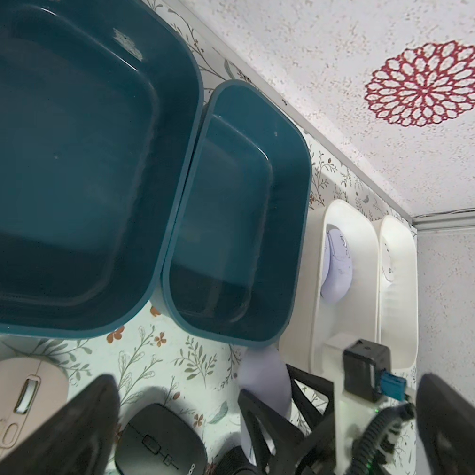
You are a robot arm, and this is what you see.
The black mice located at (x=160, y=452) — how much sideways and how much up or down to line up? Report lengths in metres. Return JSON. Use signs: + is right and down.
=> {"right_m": -0.095, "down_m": 0.205}
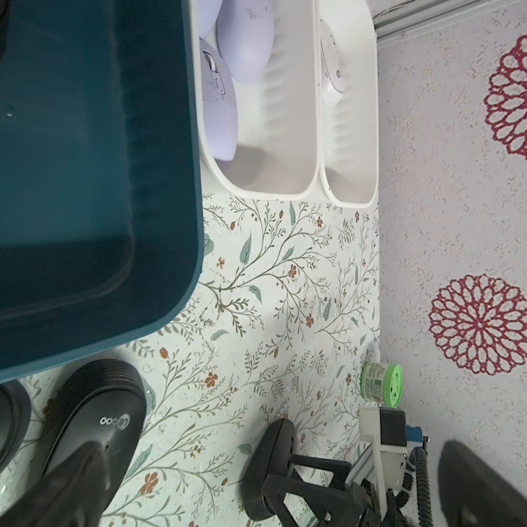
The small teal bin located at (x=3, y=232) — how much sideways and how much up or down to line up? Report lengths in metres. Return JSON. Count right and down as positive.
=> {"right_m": -0.152, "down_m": -0.013}
